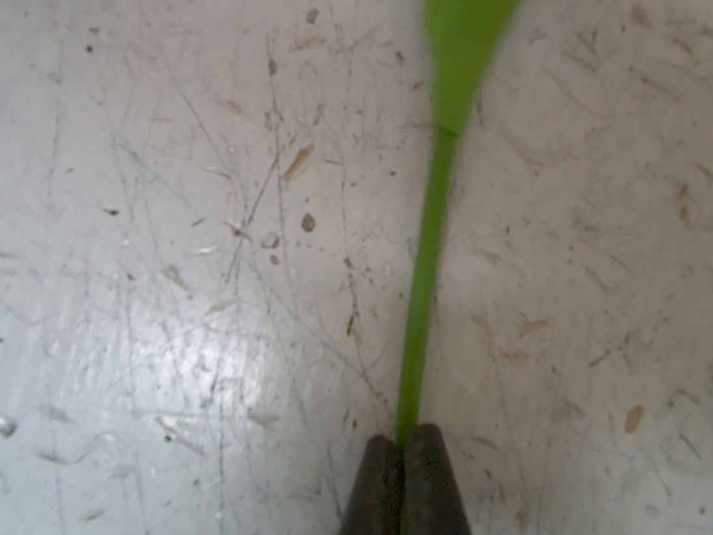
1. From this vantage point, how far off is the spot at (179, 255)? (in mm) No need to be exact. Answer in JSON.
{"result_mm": 99}
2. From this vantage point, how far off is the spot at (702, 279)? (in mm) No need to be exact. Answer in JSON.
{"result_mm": 95}
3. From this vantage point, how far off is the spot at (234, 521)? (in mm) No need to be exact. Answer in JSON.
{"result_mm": 108}
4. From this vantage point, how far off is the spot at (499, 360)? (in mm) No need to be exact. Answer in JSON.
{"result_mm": 100}
